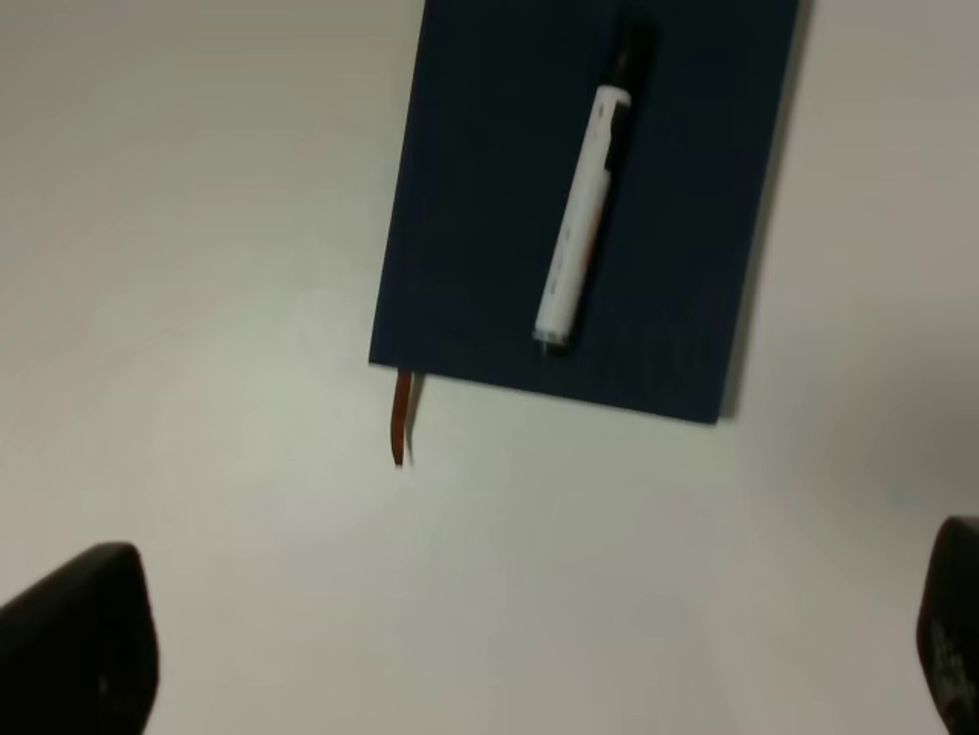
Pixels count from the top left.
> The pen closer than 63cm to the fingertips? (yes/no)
yes
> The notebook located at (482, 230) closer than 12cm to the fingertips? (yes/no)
no
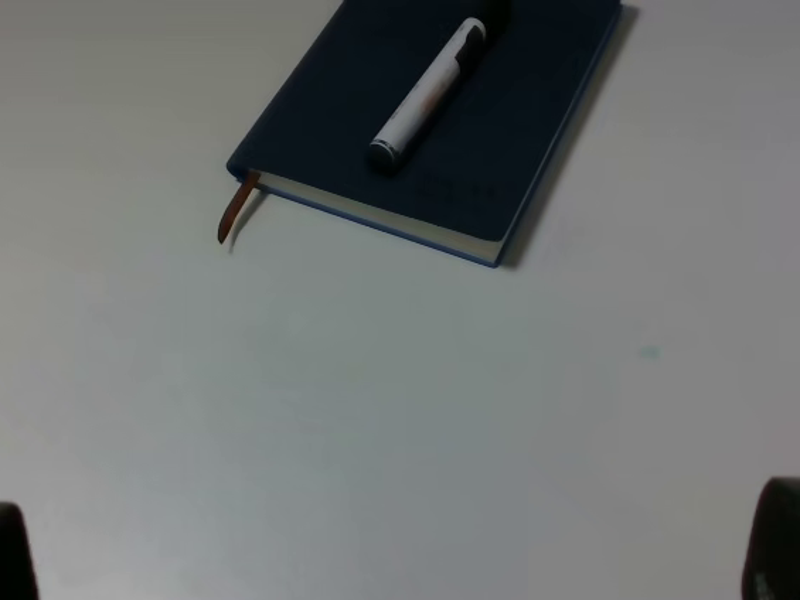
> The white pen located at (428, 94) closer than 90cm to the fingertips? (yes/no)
yes
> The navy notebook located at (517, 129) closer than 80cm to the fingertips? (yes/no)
yes
